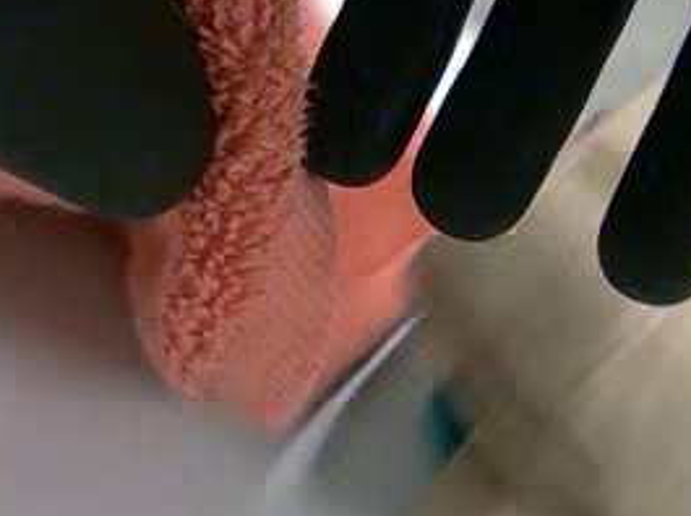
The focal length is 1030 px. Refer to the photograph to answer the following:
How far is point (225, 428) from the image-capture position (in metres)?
0.20

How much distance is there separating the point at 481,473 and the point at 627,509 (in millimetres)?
34

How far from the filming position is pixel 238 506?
0.19 m

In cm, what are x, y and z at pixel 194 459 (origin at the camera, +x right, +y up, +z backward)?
(-2.8, -3.8, -19.3)

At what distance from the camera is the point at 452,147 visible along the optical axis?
130 millimetres

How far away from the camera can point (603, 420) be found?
0.18 m

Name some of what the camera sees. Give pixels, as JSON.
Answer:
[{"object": "towel", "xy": [233, 16]}]

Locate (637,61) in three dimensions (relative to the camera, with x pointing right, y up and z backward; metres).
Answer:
(0.174, 0.118, -0.615)

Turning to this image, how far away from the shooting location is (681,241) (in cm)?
12.0

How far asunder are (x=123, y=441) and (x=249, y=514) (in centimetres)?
2.8

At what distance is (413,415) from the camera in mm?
245

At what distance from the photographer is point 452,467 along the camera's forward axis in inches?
8.50

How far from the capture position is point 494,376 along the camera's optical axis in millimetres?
198
